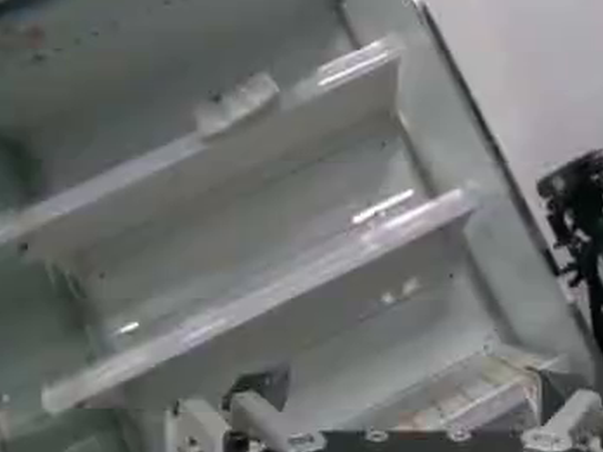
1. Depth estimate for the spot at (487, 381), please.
Approx. 113.7 centimeters.
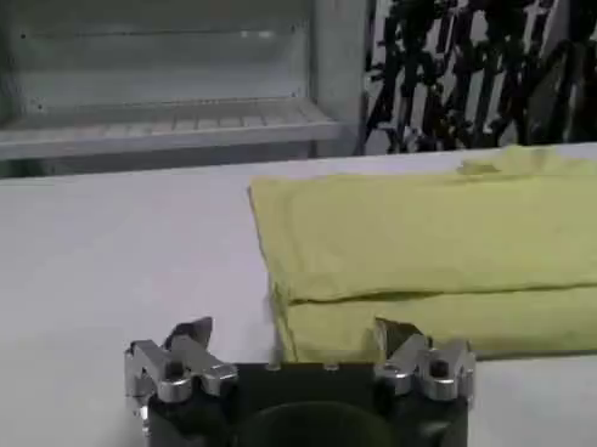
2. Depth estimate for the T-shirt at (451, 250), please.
Approx. 34.8 centimeters.
